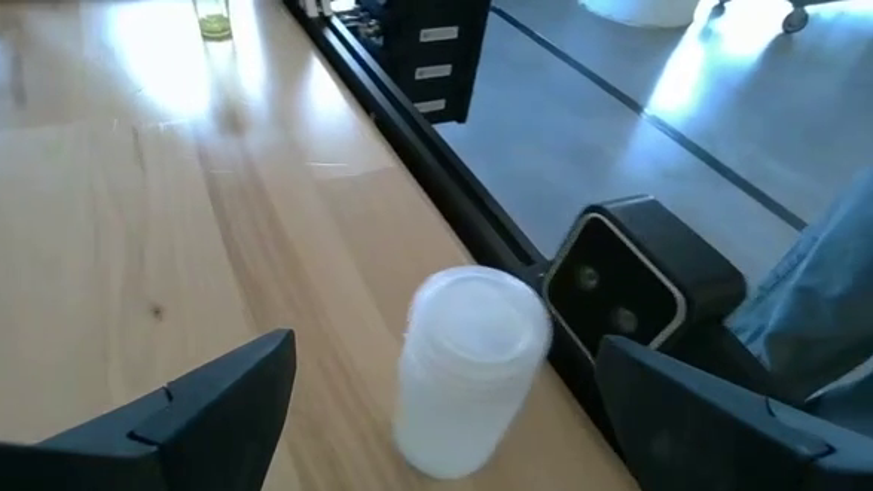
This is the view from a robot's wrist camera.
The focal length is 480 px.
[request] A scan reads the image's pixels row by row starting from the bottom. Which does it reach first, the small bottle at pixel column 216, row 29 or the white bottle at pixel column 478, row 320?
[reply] the white bottle
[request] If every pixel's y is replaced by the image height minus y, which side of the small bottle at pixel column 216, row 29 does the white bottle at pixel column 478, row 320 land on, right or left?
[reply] right
